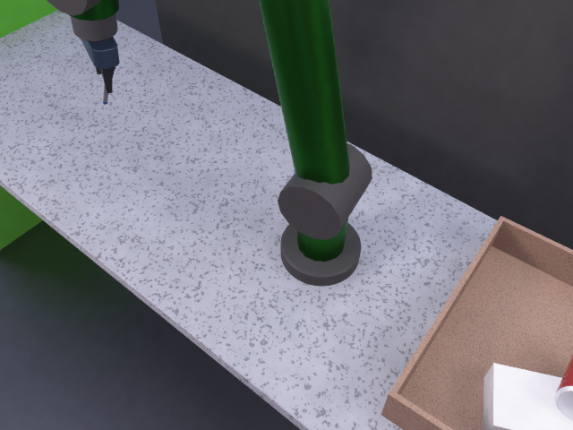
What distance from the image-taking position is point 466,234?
3.444 ft

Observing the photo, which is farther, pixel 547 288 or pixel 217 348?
pixel 547 288

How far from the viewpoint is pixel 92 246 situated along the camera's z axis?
40.28 inches

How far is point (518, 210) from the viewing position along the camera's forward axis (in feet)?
4.534

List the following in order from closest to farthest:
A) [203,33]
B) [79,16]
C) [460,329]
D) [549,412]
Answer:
[549,412]
[79,16]
[460,329]
[203,33]

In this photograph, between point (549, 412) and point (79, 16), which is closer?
point (549, 412)

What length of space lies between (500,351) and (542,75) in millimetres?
584

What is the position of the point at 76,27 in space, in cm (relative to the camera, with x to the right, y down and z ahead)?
(-32.7, -29.2, 87.3)

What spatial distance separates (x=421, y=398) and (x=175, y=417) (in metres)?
0.831

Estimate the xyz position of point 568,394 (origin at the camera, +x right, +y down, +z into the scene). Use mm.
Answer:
(376, 239, 746)

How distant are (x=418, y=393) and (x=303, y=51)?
20.79 inches

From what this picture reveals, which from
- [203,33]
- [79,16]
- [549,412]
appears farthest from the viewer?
[203,33]

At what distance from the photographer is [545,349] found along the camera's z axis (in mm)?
895

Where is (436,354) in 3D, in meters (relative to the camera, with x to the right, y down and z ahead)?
(0.238, 0.221, 0.888)

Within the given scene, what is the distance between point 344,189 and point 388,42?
0.642 metres

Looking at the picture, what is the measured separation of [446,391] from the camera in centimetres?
84.9

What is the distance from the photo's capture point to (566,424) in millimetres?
765

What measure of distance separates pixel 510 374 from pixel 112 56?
0.775 m

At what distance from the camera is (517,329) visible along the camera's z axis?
91.8cm

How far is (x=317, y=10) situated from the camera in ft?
2.136

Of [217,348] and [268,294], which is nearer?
[217,348]

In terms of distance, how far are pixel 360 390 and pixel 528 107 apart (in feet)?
2.390

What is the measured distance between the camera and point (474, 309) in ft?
3.088
